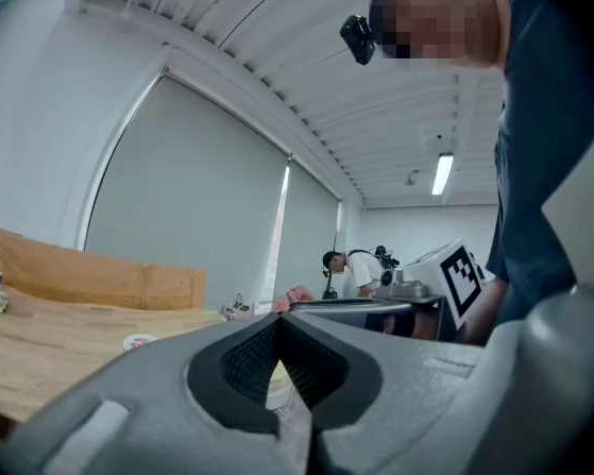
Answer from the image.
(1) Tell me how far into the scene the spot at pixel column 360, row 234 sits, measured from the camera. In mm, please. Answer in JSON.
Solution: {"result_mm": 3975}
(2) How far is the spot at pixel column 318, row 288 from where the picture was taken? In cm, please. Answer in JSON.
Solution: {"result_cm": 292.7}
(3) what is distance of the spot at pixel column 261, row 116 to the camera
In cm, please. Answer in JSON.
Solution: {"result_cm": 166.0}
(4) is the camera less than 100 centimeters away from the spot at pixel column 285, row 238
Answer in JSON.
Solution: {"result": false}
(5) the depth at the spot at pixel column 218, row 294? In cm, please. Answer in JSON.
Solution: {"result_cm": 139.6}
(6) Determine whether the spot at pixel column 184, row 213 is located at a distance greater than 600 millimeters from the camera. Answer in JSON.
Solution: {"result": true}
